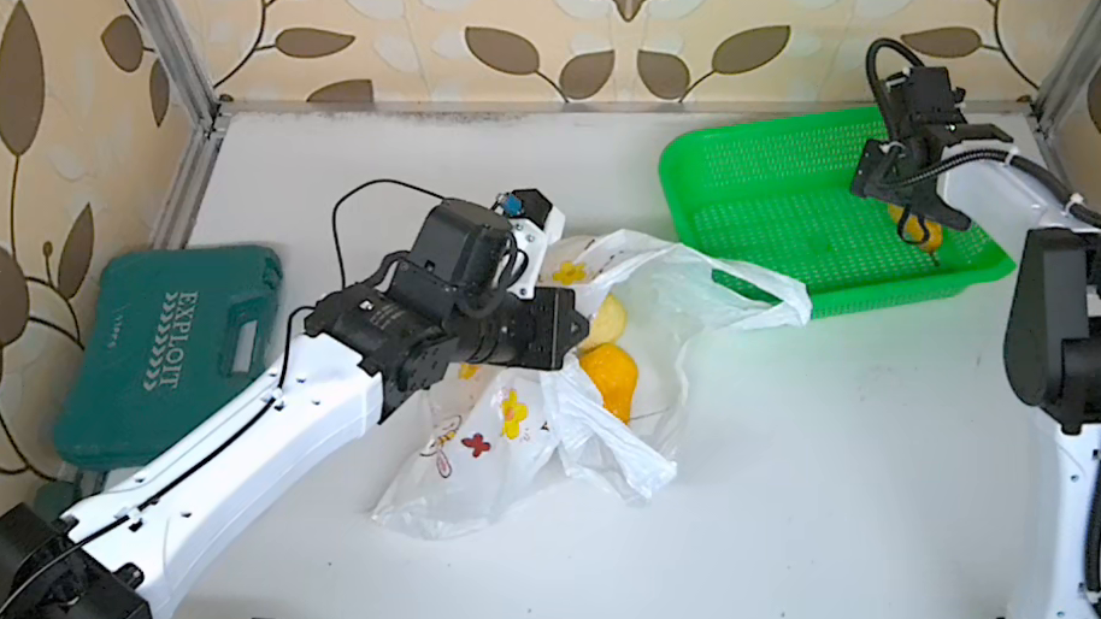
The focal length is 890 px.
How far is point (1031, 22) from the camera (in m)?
1.16
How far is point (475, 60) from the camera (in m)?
1.21
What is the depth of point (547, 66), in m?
1.23
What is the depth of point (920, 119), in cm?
87.2
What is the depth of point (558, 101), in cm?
127.4
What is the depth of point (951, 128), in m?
0.82
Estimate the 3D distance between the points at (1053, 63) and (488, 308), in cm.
95.1
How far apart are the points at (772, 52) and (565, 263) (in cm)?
50.4
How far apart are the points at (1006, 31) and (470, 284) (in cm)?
89.2
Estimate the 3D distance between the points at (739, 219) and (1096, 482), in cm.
54.6
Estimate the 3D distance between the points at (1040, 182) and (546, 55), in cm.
67.4
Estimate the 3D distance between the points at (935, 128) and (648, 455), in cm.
40.0
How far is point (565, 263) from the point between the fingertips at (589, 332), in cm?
9.7
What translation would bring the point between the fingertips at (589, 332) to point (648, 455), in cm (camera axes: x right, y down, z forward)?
4.6, 8.5, -9.0
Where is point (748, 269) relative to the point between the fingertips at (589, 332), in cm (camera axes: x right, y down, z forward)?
15.2, -5.4, 4.2
